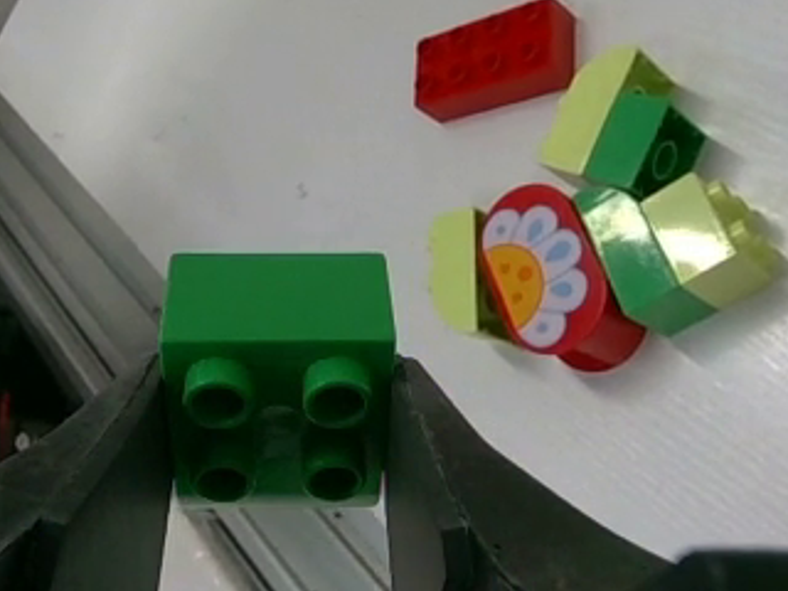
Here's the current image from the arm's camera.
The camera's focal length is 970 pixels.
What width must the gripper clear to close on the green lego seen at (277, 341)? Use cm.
The estimated width of the green lego seen at (277, 341) is 3.1 centimeters.

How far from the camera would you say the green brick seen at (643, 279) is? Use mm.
In this image, the depth of the green brick seen at (643, 279) is roughly 295 millimeters.

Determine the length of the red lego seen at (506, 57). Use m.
Lengthwise, the red lego seen at (506, 57) comes in at around 0.064 meters.

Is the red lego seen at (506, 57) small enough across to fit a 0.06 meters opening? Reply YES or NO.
YES

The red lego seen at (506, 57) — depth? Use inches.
Looking through the camera, the red lego seen at (506, 57) is about 14.6 inches away.

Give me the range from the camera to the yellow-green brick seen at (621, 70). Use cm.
The camera sees the yellow-green brick seen at (621, 70) at a depth of 32.1 centimeters.

